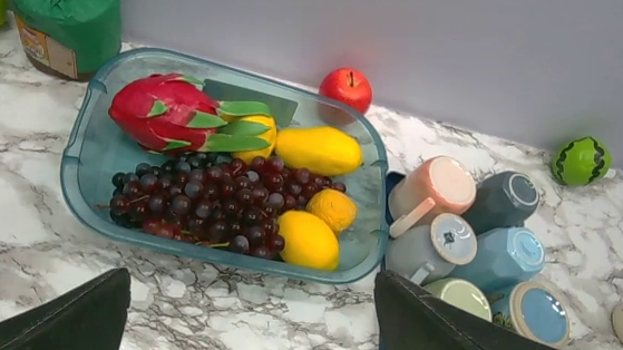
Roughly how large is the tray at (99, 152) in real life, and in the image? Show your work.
True size ≈ 36.4 cm
Opposite edges: (73, 127), (385, 209)
Apparent size = √((385 − 73)² + (209 − 127)²) = 323 px
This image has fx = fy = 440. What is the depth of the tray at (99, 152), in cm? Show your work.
Distance = focal length × true size ÷ apparent size = 440 × 36.4 ÷ 323 = 49.6 cm
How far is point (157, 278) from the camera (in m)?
0.50
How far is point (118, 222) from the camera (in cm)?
48.5
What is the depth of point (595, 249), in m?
0.73
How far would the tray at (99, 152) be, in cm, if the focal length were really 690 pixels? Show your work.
Distance = focal length × true size ÷ apparent size = 690 × 36.4 ÷ 323 = 77.8 cm
